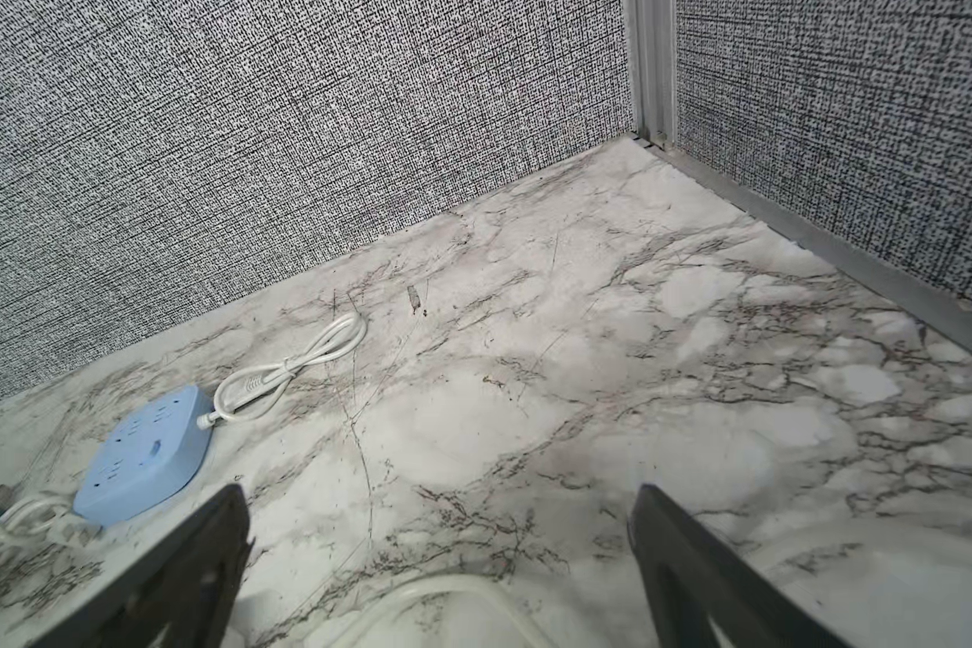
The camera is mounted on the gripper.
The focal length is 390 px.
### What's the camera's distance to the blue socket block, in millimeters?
324 mm

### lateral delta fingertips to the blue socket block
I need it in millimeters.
250 mm left

